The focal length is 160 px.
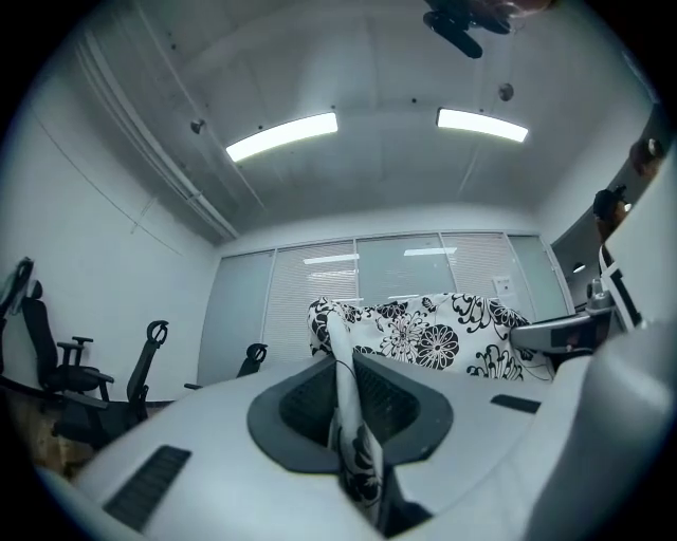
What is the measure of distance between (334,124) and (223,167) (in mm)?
1683

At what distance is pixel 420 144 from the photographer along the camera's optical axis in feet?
5.354

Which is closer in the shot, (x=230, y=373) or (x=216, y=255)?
(x=230, y=373)

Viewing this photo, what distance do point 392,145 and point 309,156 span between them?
110.4cm

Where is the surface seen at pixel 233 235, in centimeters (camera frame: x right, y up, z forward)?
(-159.6, 52.4, 211.1)

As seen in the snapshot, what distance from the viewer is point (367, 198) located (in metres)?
2.039

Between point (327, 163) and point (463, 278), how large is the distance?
218.9 centimetres

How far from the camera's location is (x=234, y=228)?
2.209 metres

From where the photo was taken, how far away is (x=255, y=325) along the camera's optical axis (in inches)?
59.66

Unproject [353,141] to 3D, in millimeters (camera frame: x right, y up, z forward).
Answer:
(177, 1614, 1672)

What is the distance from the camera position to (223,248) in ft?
6.822

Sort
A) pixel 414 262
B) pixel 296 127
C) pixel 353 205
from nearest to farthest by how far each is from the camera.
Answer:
pixel 296 127 → pixel 414 262 → pixel 353 205

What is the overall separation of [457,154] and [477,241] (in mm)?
1315

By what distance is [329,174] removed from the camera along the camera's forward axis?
211.9 centimetres

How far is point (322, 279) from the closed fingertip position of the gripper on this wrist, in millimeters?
1533

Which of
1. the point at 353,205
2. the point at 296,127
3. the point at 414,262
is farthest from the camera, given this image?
the point at 353,205

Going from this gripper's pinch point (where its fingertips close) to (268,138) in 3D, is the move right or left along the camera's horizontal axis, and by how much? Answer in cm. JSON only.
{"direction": "left", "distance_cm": 66.6}

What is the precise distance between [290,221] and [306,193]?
1.905ft

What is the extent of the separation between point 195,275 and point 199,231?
2.054 ft

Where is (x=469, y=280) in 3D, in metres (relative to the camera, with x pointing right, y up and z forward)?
(1.322, -0.110, 1.369)

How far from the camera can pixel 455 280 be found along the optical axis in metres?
1.385

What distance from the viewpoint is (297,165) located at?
6.368ft

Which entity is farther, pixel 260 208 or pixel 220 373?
pixel 260 208

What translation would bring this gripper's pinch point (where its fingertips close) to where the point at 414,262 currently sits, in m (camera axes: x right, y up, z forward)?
(0.757, 0.129, 1.441)

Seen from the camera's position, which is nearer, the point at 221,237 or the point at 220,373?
the point at 220,373

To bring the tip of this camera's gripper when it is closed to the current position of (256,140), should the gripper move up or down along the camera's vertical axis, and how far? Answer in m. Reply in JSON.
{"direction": "up", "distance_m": 1.265}

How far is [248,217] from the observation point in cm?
227.8
